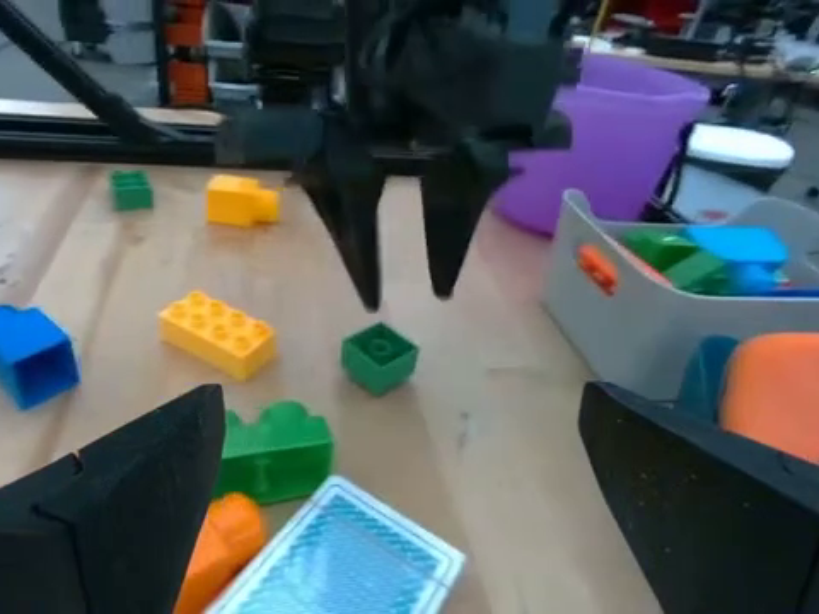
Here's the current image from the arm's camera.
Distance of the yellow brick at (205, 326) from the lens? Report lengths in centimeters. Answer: 31.5 cm, roughly.
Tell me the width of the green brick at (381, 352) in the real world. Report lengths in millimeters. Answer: I'd estimate 41 mm.
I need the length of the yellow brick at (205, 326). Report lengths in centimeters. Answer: It comes to about 6.6 cm.
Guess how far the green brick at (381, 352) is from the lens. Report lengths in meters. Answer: Close to 0.321 m.
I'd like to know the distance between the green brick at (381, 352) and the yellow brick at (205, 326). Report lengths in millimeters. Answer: ~102 mm
